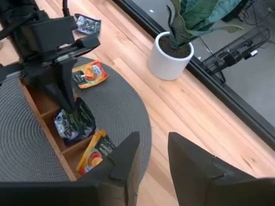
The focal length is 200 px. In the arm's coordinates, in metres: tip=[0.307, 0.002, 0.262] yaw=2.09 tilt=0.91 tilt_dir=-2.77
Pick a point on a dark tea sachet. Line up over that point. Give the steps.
Dark tea sachet: at (74, 120)
Spot straight below the gripper: (114, 197)
Error right in the image ~ -0.080 m
Error up in the image ~ 0.114 m
Image right, in the arm's axes = (cos(yaw), sin(yaw)) = (cos(2.09), sin(2.09)) = (-0.496, 0.868)
Image up, in the arm's axes = (-sin(yaw), cos(yaw)) = (-0.868, -0.496)
Move = error right * image right + error up * image up = -0.080 * (-0.496, 0.868) + 0.114 * (-0.868, -0.496) = (-0.059, -0.126) m
Goal = tip + move = (0.307, 0.002) + (-0.059, -0.126) = (0.248, -0.124) m
Distance to move = sqrt((-0.059)**2 + (-0.126)**2) = 0.139 m
Lined up to begin with (within 0.02 m)? 0.139 >= 0.02, so no
